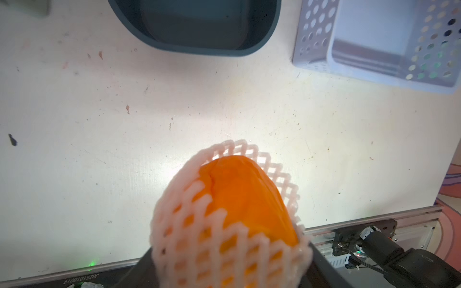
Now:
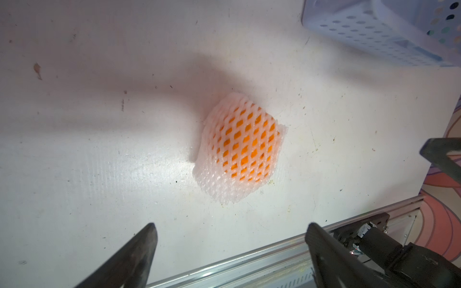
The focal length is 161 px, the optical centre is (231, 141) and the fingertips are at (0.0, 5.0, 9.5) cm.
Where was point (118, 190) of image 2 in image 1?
[164, 181]
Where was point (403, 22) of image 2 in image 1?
[356, 70]
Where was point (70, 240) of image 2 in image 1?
[135, 211]
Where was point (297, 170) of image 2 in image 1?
[295, 173]
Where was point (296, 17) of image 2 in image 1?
[288, 59]
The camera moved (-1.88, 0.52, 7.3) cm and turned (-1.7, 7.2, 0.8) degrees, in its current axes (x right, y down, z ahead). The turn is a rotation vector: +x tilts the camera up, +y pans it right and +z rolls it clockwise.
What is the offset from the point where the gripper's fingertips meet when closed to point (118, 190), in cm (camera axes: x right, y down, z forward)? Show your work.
Match in image 1: (164, 181)
Lens distortion: small
Corrected for the turn = (164, 181) rotated by (1.7, -7.2, -0.8) degrees = (140, 179)
Disparity in x = 140 - 118 = 22 px
Pixels from centre = 140 - 231 = -91 px
Depth = (focal length × move right - pixels from centre × move ahead) / disparity = (161 × (-1.88) - (-91) × 7.3) / 22 = (-302.68 - (-664.3)) / 22 = 361.62 / 22 = 16.4 cm
Right of the camera ≈ -11.5 cm
Down from the camera ≈ 4.7 cm
Offset = (right, down, depth) - fingertips = (-11.5, 4.7, 16.4) - (0.0, 5.0, 9.5) = (-11.5, -0.3, 6.9) cm
Between the fingers? no
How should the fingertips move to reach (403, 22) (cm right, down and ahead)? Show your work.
Match in image 1: (356, 70)
Lens distortion: small
Corrected for the turn = (356, 70) rotated by (1.7, -7.2, -0.8) degrees = (327, 69)
Disparity in x = 327 - 403 = -76 px
Pixels from centre = 327 - 231 = 96 px
Depth = (focal length × move right - pixels from centre × move ahead) / disparity = (161 × (-1.88) - 96 × 7.3) / (-76) = (-302.68 - 700.8) / (-76) = -1003.48 / (-76) = 13.2 cm
Right of the camera ≈ 14.1 cm
Down from the camera ≈ -9.2 cm
Offset = (right, down, depth) - fingertips = (14.1, -9.2, 13.2) - (0.0, 5.0, 9.5) = (14.1, -14.2, 3.7) cm
Between the fingers? no
